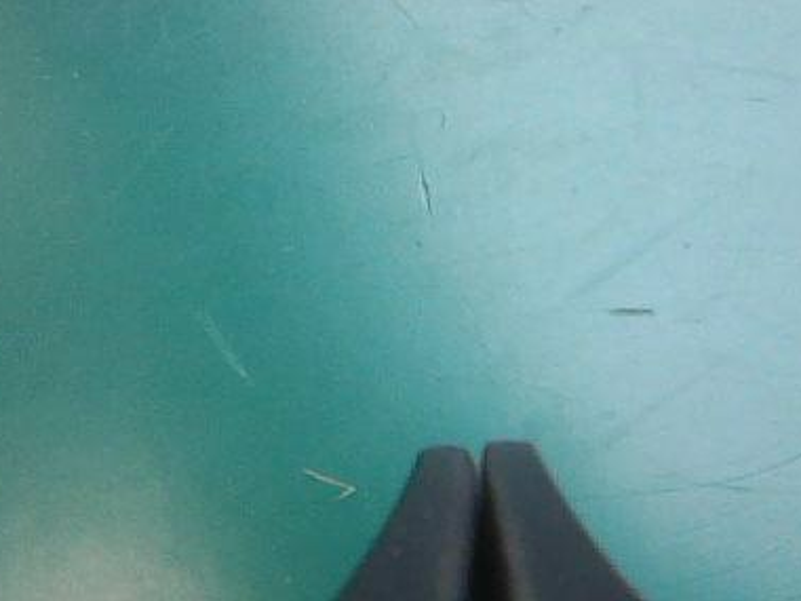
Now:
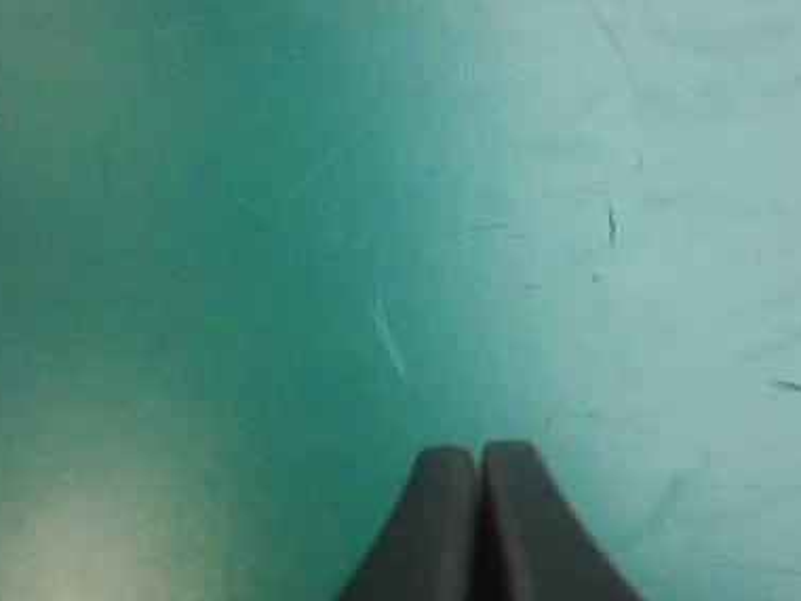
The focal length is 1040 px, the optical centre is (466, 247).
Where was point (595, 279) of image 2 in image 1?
[419, 245]
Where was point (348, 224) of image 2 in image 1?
[162, 239]
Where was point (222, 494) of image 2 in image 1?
[82, 534]
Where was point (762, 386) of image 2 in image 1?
[597, 318]
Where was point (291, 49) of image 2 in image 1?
[72, 72]
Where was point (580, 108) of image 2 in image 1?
[375, 78]
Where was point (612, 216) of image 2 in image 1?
[424, 179]
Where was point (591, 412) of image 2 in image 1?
[437, 376]
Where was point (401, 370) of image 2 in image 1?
[241, 373]
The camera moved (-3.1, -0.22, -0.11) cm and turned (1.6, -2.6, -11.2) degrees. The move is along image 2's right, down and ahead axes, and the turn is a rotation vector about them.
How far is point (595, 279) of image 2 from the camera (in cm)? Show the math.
Same point in image 1: (419, 245)
Lens distortion: small
Without the rotation = (419, 245) rotated by (-1.6, 2.6, 11.2) degrees = (464, 269)
Parallax in x = 464 - 595 = -131 px
Pixels from centre = 464 - 466 = -2 px
Depth = (focal length * move right - pixels from centre * move ahead) / parallax = (1040 * (-3.1) - (-2) * (-0.11)) / (-131) = (-3224 - 0.22) / (-131) = -3224.22 / (-131) = 24.6 cm
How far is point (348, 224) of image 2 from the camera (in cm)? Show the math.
Same point in image 1: (162, 239)
Lens distortion: small
Without the rotation = (162, 239) rotated by (-1.6, 2.6, 11.2) degrees = (217, 214)
Parallax in x = 217 - 348 = -131 px
Pixels from centre = 217 - 466 = -249 px
Depth = (focal length * move right - pixels from centre * move ahead) / parallax = (1040 * (-3.1) - (-249) * (-0.11)) / (-131) = (-3224 - 27.39) / (-131) = -3251.39 / (-131) = 24.8 cm
